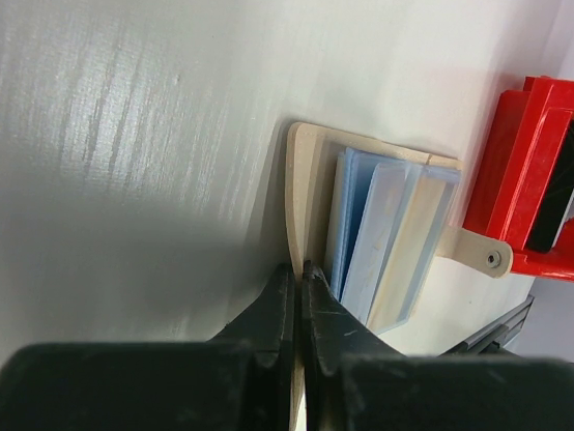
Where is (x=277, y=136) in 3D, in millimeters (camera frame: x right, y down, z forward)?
(-3, -24, 125)

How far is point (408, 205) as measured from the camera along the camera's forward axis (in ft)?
0.610

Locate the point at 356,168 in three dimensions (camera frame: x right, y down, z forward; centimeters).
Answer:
(2.5, -1.7, 14.5)

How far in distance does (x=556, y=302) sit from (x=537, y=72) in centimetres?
57.5

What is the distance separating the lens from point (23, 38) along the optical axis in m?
0.072

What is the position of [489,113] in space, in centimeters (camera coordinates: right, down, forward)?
(12.8, -6.4, 25.1)

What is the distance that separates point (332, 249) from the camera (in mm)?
149

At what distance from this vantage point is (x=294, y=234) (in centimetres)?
13.6

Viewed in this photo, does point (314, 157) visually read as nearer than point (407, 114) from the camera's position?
Yes

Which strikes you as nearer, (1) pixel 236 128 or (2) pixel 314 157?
(1) pixel 236 128

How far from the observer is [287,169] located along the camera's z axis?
0.130 meters

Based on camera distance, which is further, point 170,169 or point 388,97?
point 388,97

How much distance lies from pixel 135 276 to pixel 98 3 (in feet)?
0.204

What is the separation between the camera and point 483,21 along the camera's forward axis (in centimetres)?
20.3

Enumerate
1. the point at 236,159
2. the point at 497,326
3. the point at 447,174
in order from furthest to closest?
1. the point at 497,326
2. the point at 447,174
3. the point at 236,159

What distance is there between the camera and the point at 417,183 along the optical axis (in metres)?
0.186

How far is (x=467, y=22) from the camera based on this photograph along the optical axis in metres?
0.191

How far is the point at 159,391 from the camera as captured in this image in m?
0.031

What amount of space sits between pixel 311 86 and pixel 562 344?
805 millimetres

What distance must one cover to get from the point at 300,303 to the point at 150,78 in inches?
2.58

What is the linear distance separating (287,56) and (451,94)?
12.2 cm

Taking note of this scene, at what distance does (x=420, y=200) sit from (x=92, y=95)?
153 mm

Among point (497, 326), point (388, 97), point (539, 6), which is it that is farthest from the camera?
point (497, 326)
